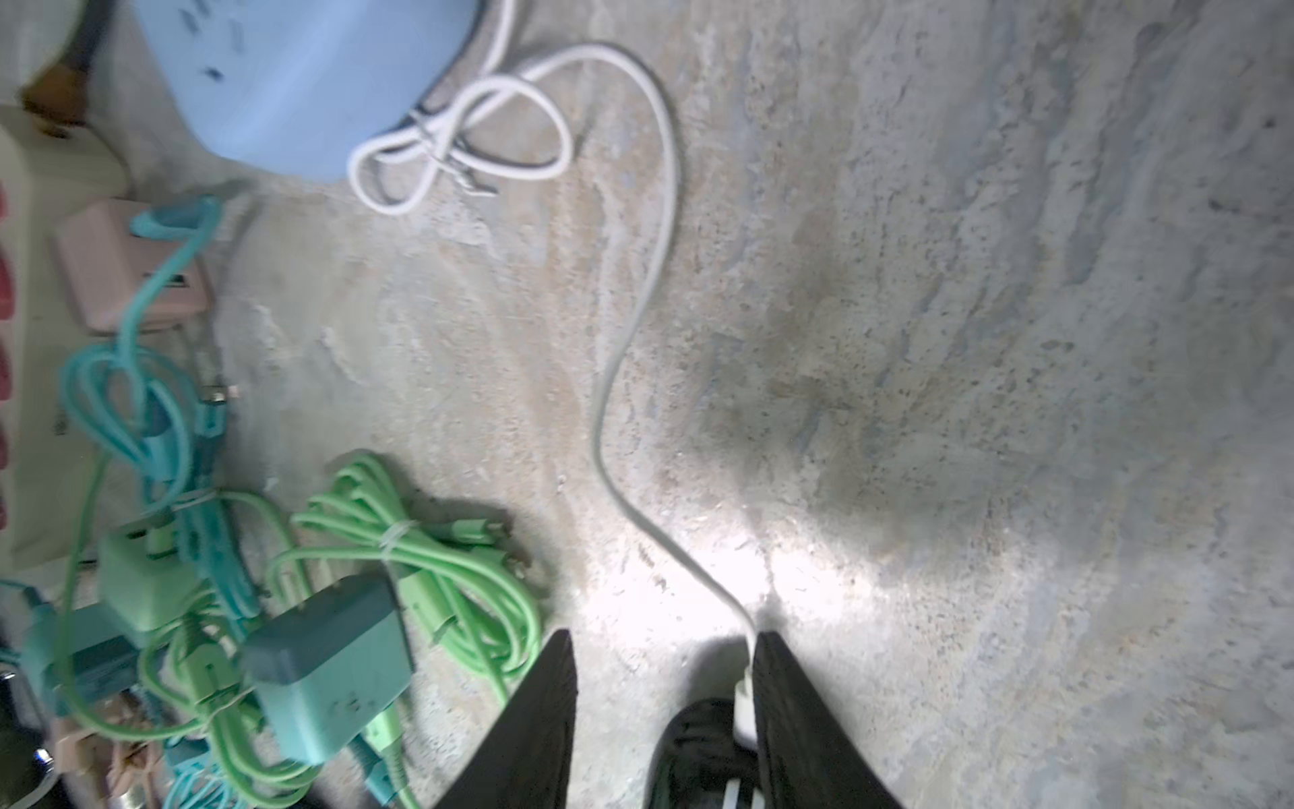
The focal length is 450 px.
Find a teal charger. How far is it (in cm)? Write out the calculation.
Pixel: (325, 658)
Edges: (300, 604), (367, 723)
Span in pixels = sqrt((367 - 300)^2 + (723 - 604)^2) = 137 px
True span ≈ 5.0 cm
Depth = focal length * true span / span in pixels = 450 * 5.0 / 137 = 16.4 cm
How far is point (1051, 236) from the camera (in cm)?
9.9
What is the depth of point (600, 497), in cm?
14.9
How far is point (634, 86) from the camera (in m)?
0.123
